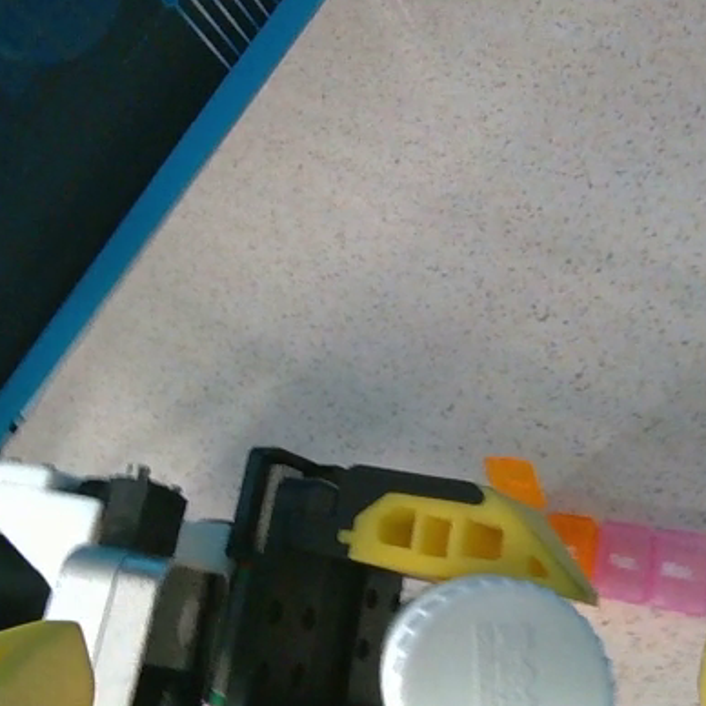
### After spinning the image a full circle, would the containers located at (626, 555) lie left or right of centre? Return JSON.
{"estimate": "right"}

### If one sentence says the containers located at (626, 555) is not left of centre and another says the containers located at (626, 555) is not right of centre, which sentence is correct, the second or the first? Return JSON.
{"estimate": "the first"}

